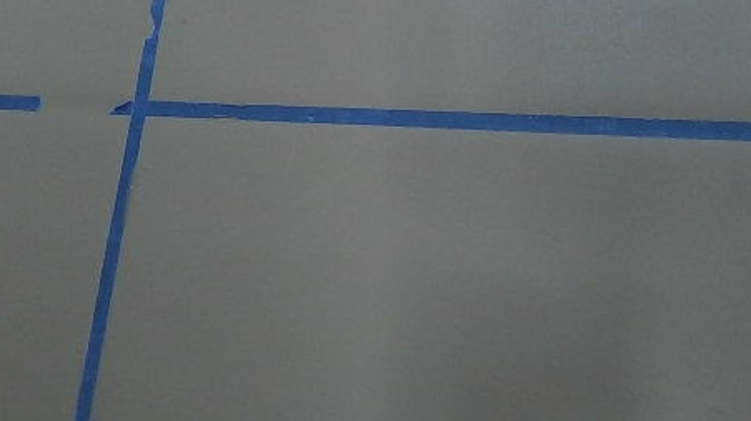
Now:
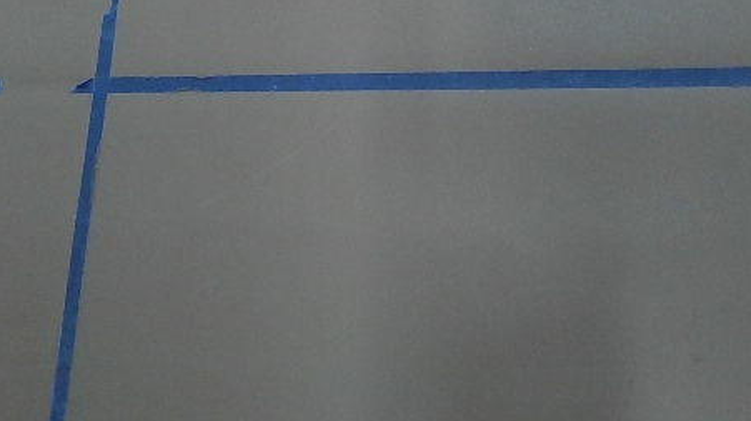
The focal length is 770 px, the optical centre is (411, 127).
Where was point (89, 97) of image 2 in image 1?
[127, 119]
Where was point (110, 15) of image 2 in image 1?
[152, 40]
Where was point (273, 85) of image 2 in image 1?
[308, 117]
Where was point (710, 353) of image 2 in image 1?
[731, 406]
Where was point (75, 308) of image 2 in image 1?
[102, 327]
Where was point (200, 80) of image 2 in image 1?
[237, 108]
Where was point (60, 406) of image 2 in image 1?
out of view
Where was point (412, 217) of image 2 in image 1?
[439, 254]
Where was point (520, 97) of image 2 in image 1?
[551, 141]
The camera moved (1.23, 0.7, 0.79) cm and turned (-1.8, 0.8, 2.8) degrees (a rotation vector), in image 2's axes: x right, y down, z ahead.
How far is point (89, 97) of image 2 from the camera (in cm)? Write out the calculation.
In image 1: (127, 119)
Lens distortion: small
With the camera's turn undone = (127, 119) rotated by (1.8, -0.8, -2.8) degrees = (114, 109)
Shift in x = 114 - 89 = 25 px
Pixels from centre = 114 - 411 = -297 px
Depth = (focal length * move right - pixels from centre * move ahead) / shift = (770 * 1.23 - (-297) * 0.79) / 25 = (947.1 - (-234.63)) / 25 = 1181.73 / 25 = 47.3 cm
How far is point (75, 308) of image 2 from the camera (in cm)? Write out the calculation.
In image 1: (102, 327)
Lens distortion: small
With the camera's turn undone = (102, 327) rotated by (1.8, -0.8, -2.8) degrees = (102, 317)
Shift in x = 102 - 75 = 27 px
Pixels from centre = 102 - 411 = -309 px
Depth = (focal length * move right - pixels from centre * move ahead) / shift = (770 * 1.23 - (-309) * 0.79) / 27 = (947.1 - (-244.11)) / 27 = 1191.21 / 27 = 44.1 cm
